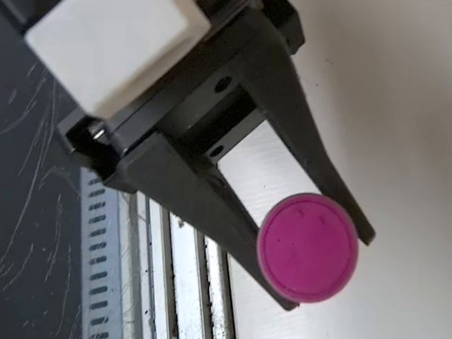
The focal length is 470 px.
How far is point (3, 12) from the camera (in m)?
0.101
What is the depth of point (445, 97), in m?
0.324
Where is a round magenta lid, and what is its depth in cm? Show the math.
Position in the image: (305, 241)
Edges: (257, 248), (357, 248)
Span in pixels = 357 - 257 = 100 px
Actual span: about 3.2 cm
Depth = focal length * actual span / span in pixels = 470 * 3.2 / 100 = 15.0 cm
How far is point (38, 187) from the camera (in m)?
0.428
